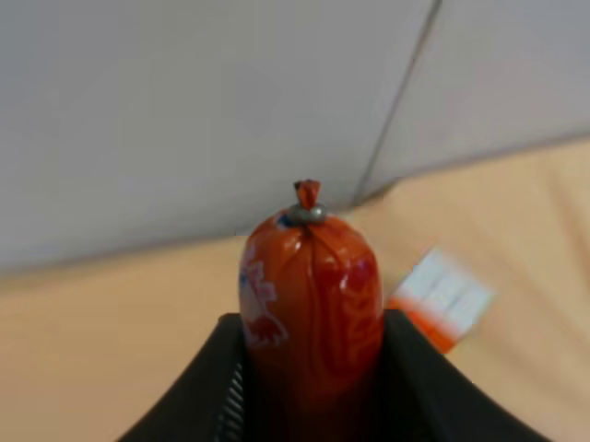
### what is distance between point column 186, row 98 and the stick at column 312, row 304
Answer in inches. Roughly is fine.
12 inches

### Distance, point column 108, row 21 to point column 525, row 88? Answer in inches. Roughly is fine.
16 inches

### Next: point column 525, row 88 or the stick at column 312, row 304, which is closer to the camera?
the stick at column 312, row 304

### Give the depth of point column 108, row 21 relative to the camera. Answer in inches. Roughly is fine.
12 inches

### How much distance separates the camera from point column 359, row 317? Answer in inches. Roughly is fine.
4 inches

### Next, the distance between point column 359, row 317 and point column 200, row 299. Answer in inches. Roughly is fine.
14 inches

